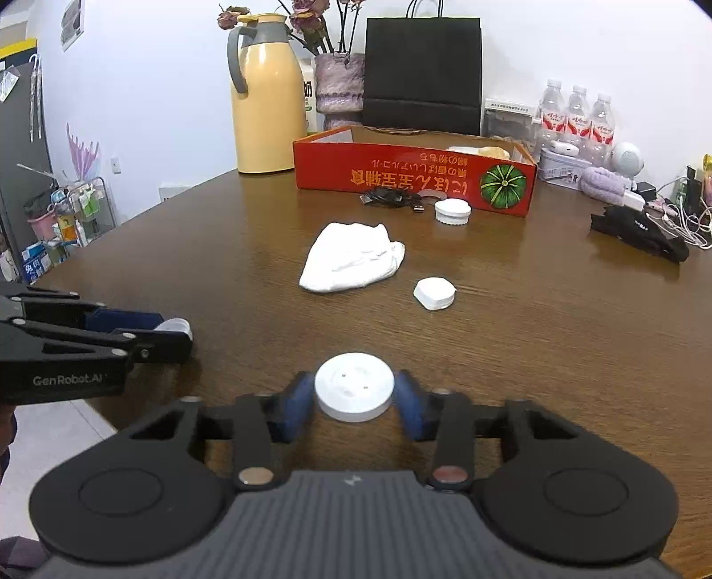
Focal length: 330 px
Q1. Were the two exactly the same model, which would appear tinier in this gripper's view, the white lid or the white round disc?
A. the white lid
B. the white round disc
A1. A

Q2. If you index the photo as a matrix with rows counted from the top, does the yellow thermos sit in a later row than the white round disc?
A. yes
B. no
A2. B

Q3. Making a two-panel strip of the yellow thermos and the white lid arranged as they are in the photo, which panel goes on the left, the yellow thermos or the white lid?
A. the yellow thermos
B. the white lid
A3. A

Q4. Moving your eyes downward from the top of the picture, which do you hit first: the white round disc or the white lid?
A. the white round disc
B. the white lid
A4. B

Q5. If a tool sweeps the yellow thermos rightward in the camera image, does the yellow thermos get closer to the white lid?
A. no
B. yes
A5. B

